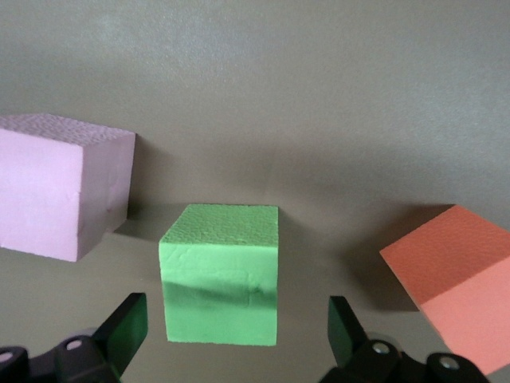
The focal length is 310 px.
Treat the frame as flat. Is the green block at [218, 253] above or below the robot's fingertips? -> above
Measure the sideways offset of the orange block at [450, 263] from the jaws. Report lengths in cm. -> right: 11.8
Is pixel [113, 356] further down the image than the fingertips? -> yes
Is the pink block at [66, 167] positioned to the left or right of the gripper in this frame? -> left
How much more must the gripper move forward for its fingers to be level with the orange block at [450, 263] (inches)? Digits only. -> 0.3
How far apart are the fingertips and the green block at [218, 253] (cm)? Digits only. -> 3.6
